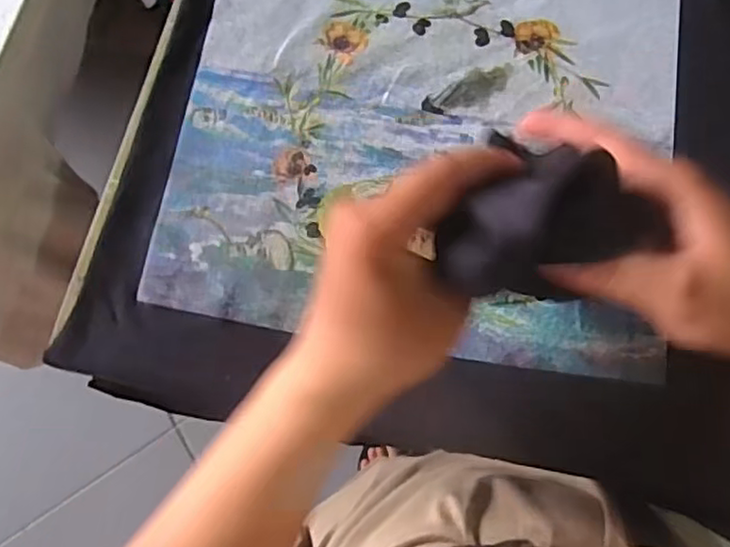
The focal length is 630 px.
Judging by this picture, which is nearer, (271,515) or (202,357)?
(271,515)

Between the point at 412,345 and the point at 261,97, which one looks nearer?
the point at 412,345

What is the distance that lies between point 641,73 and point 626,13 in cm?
4.0

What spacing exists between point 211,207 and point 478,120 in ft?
0.518

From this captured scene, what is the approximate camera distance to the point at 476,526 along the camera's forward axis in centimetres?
34.4

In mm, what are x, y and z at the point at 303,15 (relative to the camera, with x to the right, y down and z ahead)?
(-37, -159, 378)

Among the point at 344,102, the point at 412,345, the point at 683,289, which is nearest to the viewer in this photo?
the point at 683,289

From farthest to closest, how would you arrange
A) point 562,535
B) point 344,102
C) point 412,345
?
point 344,102 → point 562,535 → point 412,345

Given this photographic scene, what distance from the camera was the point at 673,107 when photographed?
33.6 cm

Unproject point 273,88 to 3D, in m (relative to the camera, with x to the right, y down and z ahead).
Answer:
(-0.052, -0.111, 0.371)

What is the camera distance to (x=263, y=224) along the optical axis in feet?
1.174

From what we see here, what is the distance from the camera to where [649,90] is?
340mm

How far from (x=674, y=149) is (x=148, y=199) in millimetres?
296

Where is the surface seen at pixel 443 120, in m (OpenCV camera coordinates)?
(0.046, -0.089, 0.354)

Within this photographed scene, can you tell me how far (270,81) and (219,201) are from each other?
0.077 metres

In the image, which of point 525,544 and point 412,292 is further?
point 525,544

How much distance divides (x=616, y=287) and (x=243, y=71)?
0.843 feet

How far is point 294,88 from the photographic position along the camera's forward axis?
37.0cm

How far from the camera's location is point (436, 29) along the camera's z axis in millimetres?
366

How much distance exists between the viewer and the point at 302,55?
373 mm

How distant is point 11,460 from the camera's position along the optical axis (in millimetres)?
1390

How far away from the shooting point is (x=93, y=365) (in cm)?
36.3

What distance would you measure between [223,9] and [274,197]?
12.6cm
